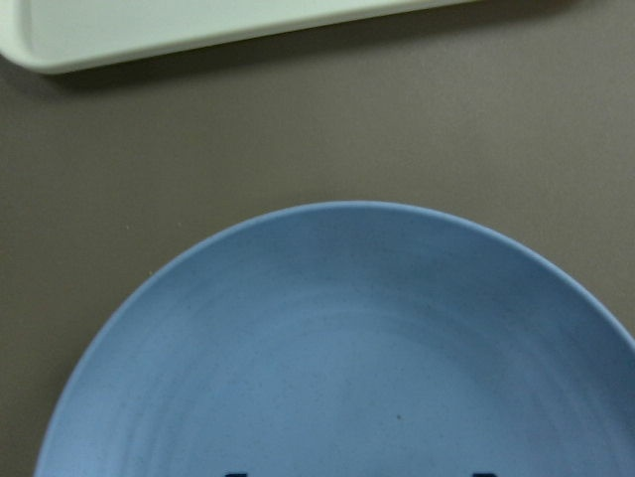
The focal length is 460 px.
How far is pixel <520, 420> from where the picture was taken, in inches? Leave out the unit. 6.7
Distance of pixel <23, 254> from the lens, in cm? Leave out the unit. 20.5
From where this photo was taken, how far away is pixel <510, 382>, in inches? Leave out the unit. 6.8
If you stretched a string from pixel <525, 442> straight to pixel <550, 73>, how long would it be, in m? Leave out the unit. 0.153
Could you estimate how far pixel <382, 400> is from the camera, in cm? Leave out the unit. 17.7
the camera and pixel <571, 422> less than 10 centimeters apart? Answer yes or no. No
